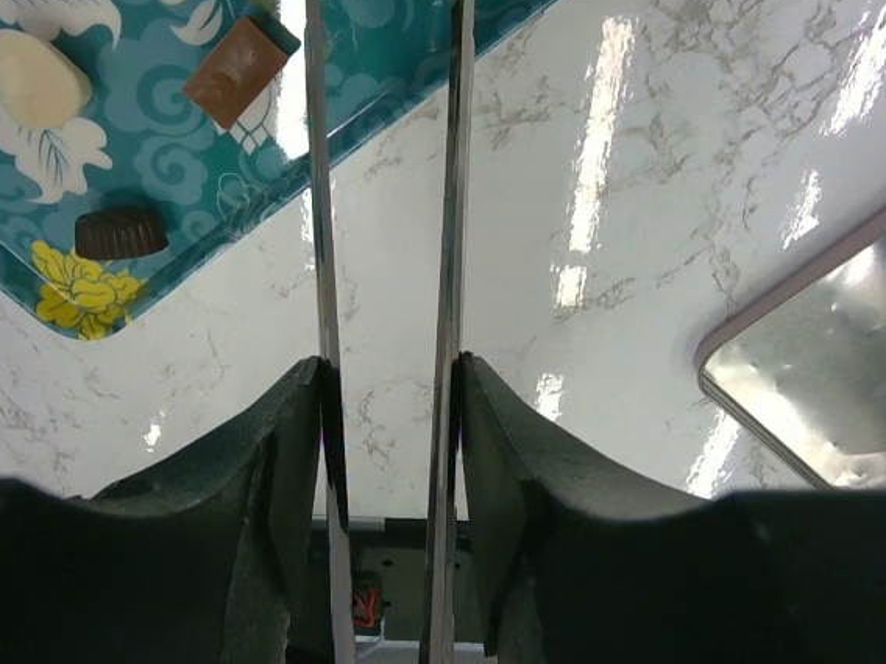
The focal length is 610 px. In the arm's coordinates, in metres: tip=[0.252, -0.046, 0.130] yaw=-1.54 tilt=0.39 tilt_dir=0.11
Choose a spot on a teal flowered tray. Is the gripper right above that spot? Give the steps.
Teal flowered tray: at (0, 189)
Going straight down, the gripper lands at: (401, 201)
Offset right in the image ~ -0.168 m
Offset up in the image ~ 0.007 m
Image right, in the arm's axes = (cos(yaw), sin(yaw)) = (cos(-1.54), sin(-1.54)) = (0.031, -1.000)
Image up, in the arm's axes = (-sin(yaw), cos(yaw)) = (1.000, 0.031)
Move = offset right * image right + offset up * image up = -0.168 * (0.031, -1.000) + 0.007 * (1.000, 0.031) = (0.002, 0.168) m
Target = tip + move = (0.252, -0.046) + (0.002, 0.168) = (0.254, 0.122) m
Distance to move = sqrt(0.002**2 + 0.168**2) = 0.168 m
Lined up (within 0.02 m)? 0.168 >= 0.02, so no
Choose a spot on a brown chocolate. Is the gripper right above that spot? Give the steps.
Brown chocolate: at (247, 60)
Going straight down, the gripper lands at: (401, 201)
Offset right in the image ~ -0.052 m
Offset up in the image ~ 0.060 m
Image right, in the arm's axes = (cos(yaw), sin(yaw)) = (cos(-1.54), sin(-1.54)) = (0.031, -1.000)
Image up, in the arm's axes = (-sin(yaw), cos(yaw)) = (1.000, 0.031)
Move = offset right * image right + offset up * image up = -0.052 * (0.031, -1.000) + 0.060 * (1.000, 0.031) = (0.058, 0.054) m
Target = tip + move = (0.252, -0.046) + (0.058, 0.054) = (0.310, 0.008) m
Distance to move = sqrt(0.058**2 + 0.054**2) = 0.079 m
Lined up (within 0.02 m)? 0.079 >= 0.02, so no
